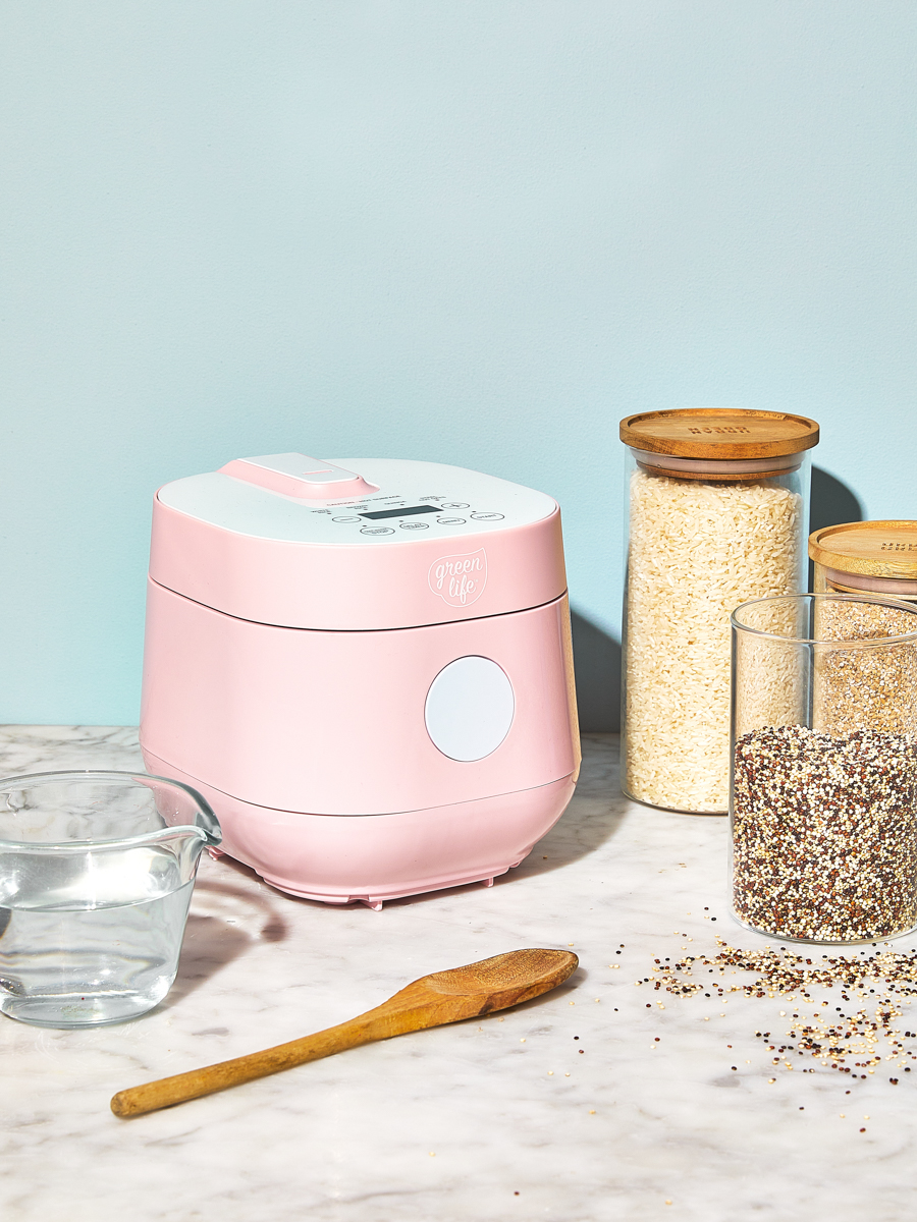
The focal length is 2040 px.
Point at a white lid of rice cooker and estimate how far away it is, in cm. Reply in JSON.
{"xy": [356, 542], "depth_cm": 107.3}
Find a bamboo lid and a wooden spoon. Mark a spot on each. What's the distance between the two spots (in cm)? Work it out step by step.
Bamboo lid: pixel (717, 432), depth ≈ 124.4 cm
Wooden spoon: pixel (372, 1026), depth ≈ 100.4 cm
Offset in the image plane ≈ 37.2 cm
Depth offset = 124.4 - 100.4 = 24.0 cm
Straight-line distance = √(offset in the image plane² + depth offset²) = √(37.2² + 24.0²) = 44.3 cm
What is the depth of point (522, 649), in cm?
112.1
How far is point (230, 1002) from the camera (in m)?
1.042
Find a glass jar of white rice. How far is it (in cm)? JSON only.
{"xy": [697, 580], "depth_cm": 123.3}
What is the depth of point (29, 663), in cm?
141.3
